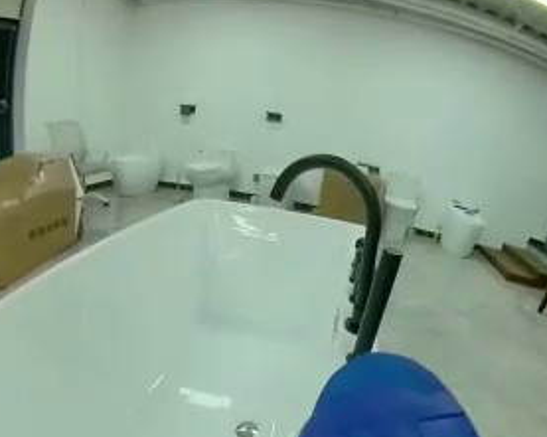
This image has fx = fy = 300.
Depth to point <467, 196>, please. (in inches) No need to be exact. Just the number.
124

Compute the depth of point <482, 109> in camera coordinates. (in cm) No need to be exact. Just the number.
294

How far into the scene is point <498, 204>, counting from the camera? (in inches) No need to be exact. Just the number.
120

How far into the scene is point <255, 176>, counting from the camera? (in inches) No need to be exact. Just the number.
142

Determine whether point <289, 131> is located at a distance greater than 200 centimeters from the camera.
yes

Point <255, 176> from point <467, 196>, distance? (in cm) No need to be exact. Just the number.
250

